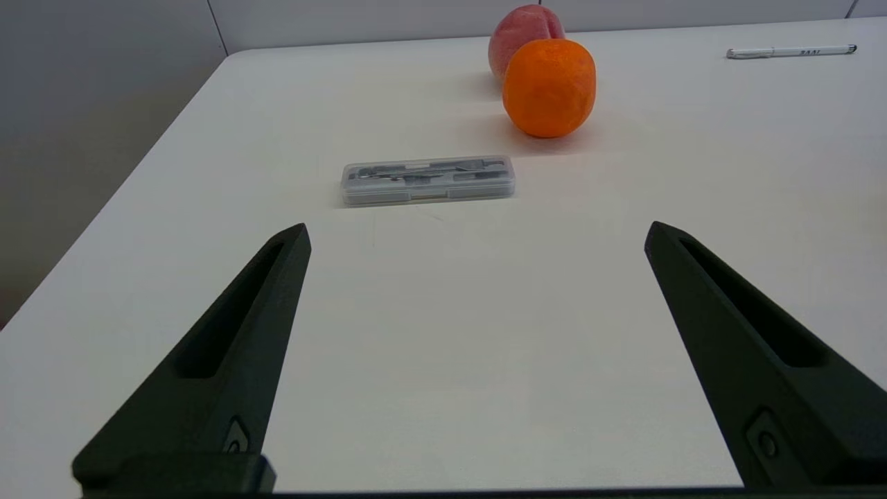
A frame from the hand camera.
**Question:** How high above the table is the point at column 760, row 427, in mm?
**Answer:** 122 millimeters

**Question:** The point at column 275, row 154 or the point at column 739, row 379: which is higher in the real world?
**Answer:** the point at column 739, row 379

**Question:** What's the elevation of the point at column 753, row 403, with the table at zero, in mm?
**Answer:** 123 millimeters

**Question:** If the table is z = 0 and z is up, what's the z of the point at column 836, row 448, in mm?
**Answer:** 135 millimeters

